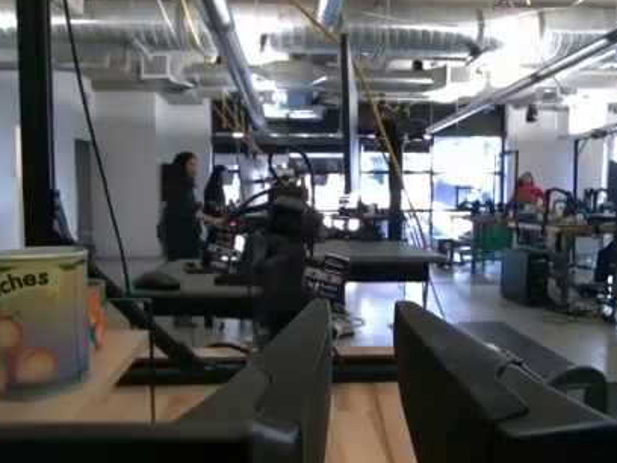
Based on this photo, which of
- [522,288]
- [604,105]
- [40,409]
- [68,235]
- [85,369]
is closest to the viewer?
[40,409]

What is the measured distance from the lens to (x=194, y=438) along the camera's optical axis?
0.116 ft

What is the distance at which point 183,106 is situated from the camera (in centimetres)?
572.6

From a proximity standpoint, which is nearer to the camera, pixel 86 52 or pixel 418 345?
pixel 418 345

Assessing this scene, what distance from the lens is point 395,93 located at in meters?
5.994

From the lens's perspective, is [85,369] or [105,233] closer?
[85,369]

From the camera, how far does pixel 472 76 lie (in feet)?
19.439

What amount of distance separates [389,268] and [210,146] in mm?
4863

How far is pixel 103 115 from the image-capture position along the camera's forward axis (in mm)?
5689

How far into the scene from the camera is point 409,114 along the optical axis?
6009 mm

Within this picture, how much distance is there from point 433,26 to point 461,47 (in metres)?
0.418

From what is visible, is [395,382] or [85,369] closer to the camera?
[85,369]

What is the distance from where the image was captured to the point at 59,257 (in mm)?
341

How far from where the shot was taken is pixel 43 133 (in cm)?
72.0

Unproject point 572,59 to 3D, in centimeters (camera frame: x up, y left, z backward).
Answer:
(160.8, -247.4, -450.9)

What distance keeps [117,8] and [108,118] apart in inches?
55.17

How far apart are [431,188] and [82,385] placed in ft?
19.229

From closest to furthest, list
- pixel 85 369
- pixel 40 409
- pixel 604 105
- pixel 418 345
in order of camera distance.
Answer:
pixel 418 345
pixel 40 409
pixel 85 369
pixel 604 105

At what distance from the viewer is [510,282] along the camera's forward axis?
532.7cm

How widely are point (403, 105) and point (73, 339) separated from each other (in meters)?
6.131

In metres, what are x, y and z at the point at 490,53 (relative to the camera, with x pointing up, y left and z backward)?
(1.811, -1.861, -4.943)

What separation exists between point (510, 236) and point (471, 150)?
1.148 metres

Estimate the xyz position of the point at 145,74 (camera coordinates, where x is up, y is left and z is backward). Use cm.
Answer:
(172.3, 178.2, -544.4)
